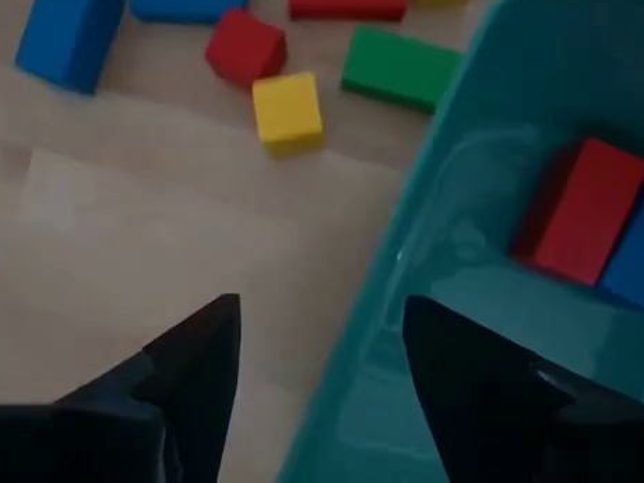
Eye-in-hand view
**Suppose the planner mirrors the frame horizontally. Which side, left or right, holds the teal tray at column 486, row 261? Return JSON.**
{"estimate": "left"}

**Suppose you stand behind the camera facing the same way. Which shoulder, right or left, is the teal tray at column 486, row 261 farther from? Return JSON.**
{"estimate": "left"}

